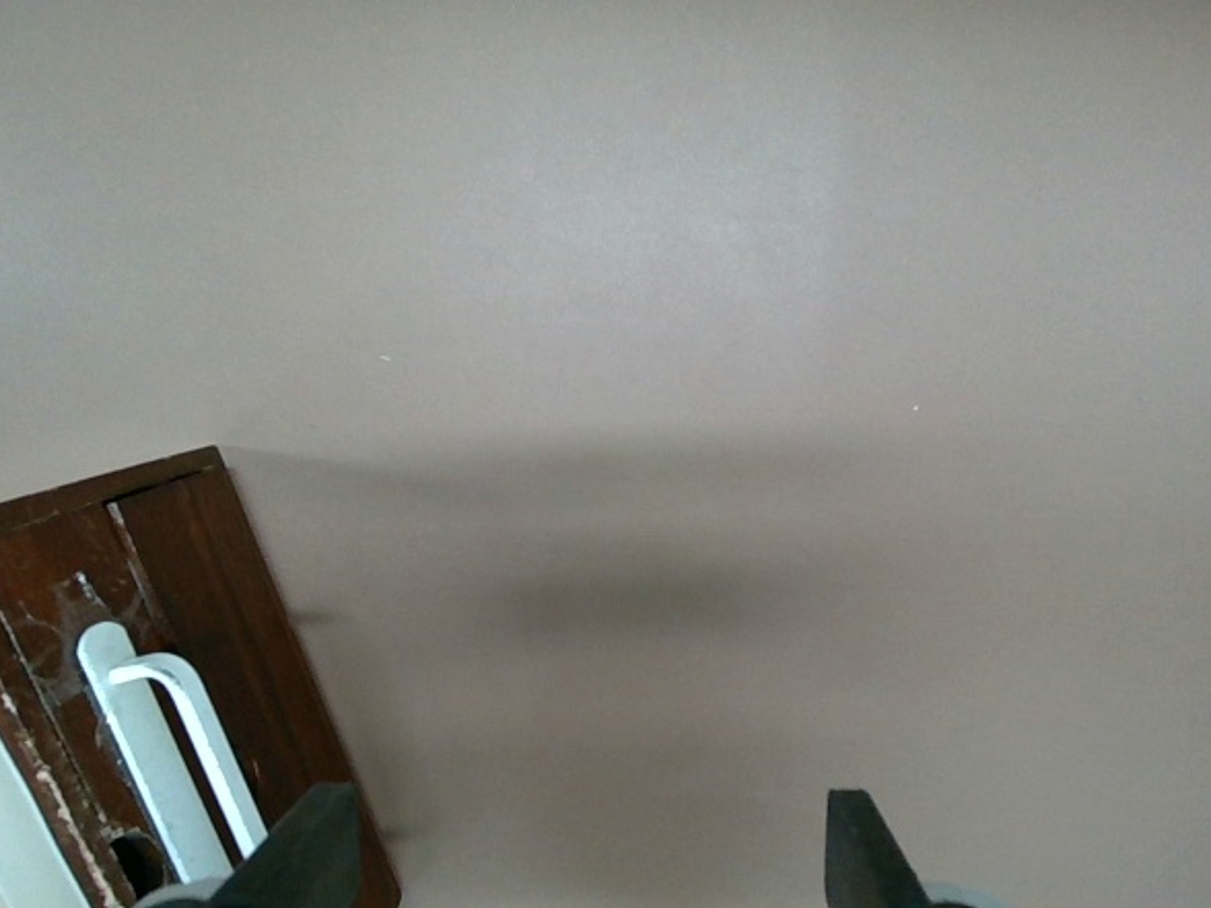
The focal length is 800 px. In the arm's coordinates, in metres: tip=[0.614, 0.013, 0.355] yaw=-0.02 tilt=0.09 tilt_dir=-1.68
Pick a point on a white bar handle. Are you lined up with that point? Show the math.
White bar handle: pixel (176, 764)
Where the gripper would land: (626, 449)
Gap right in the image ≈ -0.217 m
Gap up in the image ≈ -0.123 m
Image right, in the arm's axes = (cos(yaw), sin(yaw)) = (cos(-0.02), sin(-0.02)) = (1.000, -0.020)
Image up, in the arm's axes = (-sin(yaw), cos(yaw)) = (0.020, 1.000)
Move = gap right · image right + gap up · image up = -0.217 · (1.000, -0.020) + (-0.123) · (0.020, 1.000) = (-0.219, -0.119) m
Target = tip + move = (0.614, 0.013) + (-0.219, -0.119) = (0.395, -0.106) m
Length of the move = √((-0.219)² + (-0.119)²) = 0.249 m
Lined up (within 0.02 m)? 0.249 ≥ 0.02, so no
